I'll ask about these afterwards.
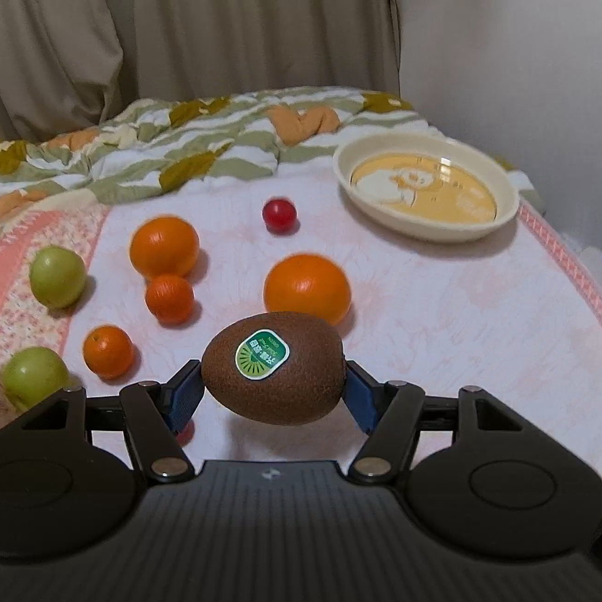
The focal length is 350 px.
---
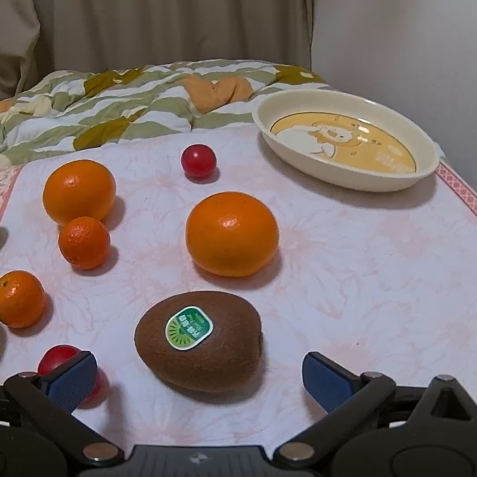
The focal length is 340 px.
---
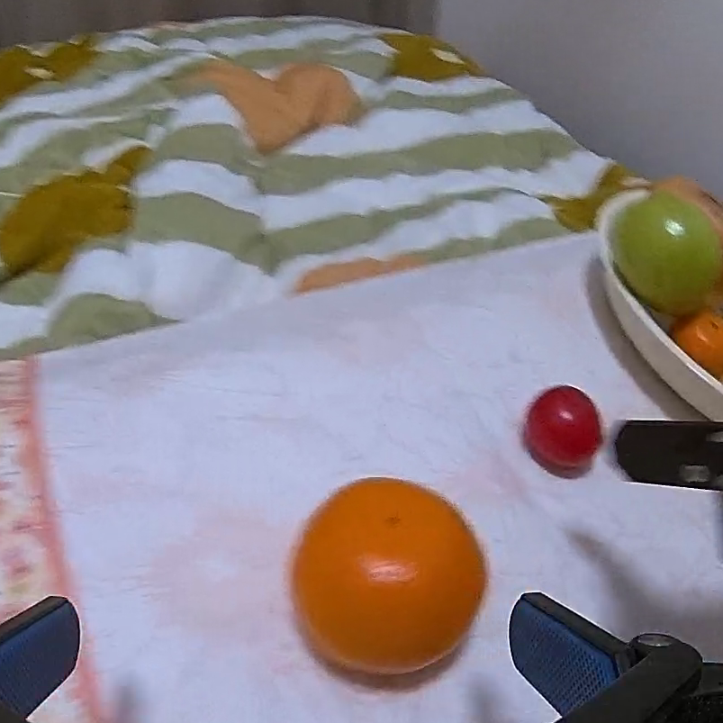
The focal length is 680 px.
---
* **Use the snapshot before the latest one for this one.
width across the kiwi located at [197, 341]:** 2.4 in.
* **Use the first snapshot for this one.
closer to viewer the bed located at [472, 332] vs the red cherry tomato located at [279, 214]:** The bed.
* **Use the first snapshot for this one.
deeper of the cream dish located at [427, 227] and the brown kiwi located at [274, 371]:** The cream dish.
